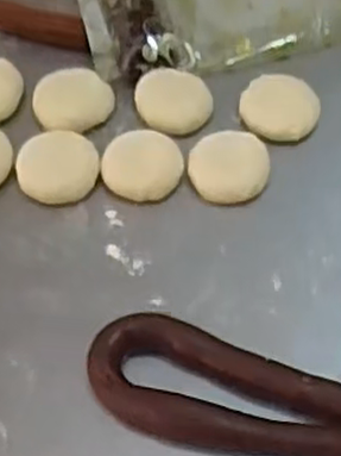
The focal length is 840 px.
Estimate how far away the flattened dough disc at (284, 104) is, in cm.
73.9
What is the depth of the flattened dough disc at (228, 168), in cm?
69.3
